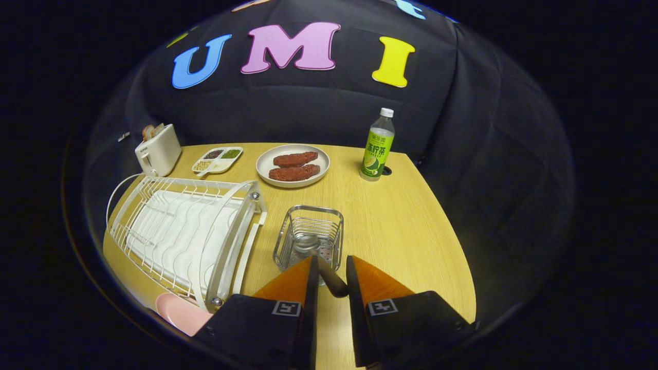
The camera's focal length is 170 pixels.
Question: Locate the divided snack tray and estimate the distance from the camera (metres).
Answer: x=217, y=159, 0.415 meters

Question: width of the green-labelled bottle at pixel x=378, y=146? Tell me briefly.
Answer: 0.058 meters, roughly.

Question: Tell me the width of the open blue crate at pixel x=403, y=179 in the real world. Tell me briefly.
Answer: The camera can't see the open blue crate from here.

